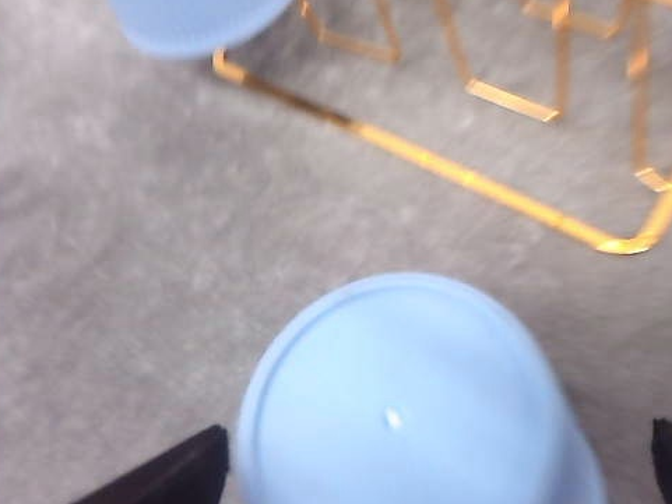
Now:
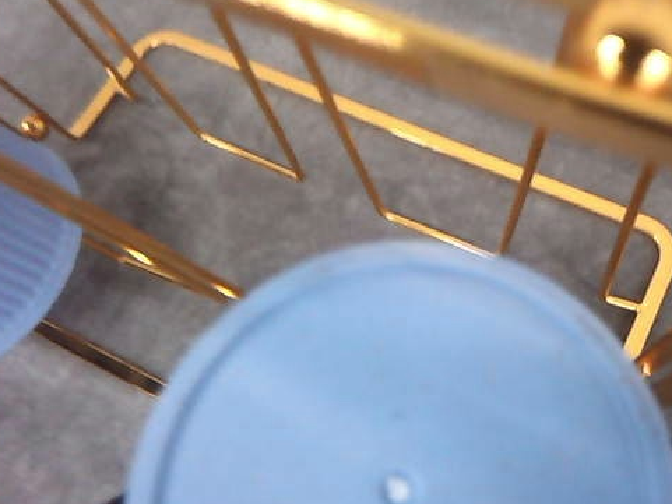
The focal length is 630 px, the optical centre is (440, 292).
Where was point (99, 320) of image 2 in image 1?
[300, 79]
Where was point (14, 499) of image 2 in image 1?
[224, 188]
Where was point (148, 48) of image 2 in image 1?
out of view
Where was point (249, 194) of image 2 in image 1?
[419, 2]
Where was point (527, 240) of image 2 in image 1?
[641, 29]
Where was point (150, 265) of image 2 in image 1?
[340, 45]
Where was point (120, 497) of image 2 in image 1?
on the gripper
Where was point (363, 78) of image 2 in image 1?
out of view
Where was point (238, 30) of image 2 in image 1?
out of view
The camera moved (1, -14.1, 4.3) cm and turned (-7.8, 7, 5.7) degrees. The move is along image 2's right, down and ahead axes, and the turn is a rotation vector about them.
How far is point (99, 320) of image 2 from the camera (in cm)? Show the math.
In image 1: (300, 79)
Lens distortion: small
Corrected for the turn = (300, 79) rotated by (7.8, -7, -5.7) degrees = (178, -12)
Disparity in y = -12 - 320 = -332 px
Pixels from centre = -12 - 292 = -304 px
Depth = (focal length * move down - pixels from centre * move ahead) / disparity = (630 * (-14.1) - (-304) * 4.3) / (-332) = (-8883 - (-1307.2)) / (-332) = -7575.8 / (-332) = 22.8 cm
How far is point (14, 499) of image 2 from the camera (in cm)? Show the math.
In image 1: (224, 188)
Lens distortion: small
Corrected for the turn = (224, 188) rotated by (7.8, -7, -5.7) degrees = (110, 117)
Disparity in y = 117 - 499 = -382 px
Pixels from centre = 117 - 292 = -175 px
Depth = (focal length * move down - pixels from centre * move ahead) / disparity = (630 * (-14.1) - (-175) * 4.3) / (-382) = (-8883 - (-752.5)) / (-382) = -8130.5 / (-382) = 21.3 cm
